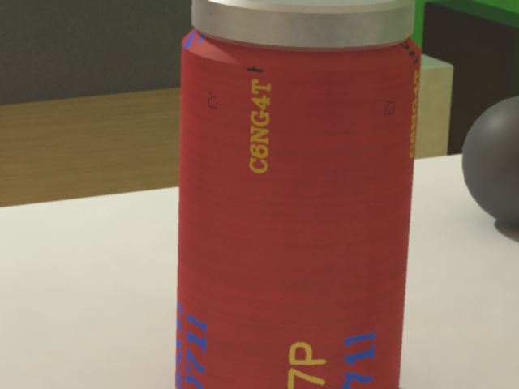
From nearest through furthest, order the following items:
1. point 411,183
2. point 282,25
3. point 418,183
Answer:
point 282,25 < point 411,183 < point 418,183

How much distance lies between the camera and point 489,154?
0.729 m

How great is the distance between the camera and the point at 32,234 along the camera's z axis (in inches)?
28.32

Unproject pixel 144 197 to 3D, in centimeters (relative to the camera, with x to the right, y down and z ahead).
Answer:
(-6.1, 0.2, 78.4)

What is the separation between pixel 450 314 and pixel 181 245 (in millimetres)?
165

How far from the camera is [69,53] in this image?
13.862 feet

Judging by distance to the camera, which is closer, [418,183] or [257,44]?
[257,44]

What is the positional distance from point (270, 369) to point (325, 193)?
2.56 inches

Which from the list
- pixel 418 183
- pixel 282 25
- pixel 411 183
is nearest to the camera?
pixel 282 25

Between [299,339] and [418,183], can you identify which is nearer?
[299,339]

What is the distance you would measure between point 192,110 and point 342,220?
0.062 meters

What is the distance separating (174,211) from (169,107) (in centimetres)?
345.6

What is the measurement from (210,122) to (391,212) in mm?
69

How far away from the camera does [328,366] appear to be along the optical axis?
1.649ft

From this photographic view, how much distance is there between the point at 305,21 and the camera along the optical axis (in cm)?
47.0

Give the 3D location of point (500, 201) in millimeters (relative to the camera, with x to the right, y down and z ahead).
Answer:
(119, 3, 732)

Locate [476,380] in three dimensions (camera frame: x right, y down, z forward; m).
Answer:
(0.084, 0.072, 0.571)

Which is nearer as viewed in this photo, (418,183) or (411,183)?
(411,183)

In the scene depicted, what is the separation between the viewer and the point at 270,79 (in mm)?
473

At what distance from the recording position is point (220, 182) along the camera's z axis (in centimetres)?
49.1

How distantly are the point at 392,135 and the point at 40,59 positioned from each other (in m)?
3.767

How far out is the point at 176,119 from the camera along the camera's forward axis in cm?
407.2

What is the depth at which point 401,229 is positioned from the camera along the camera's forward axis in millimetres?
510
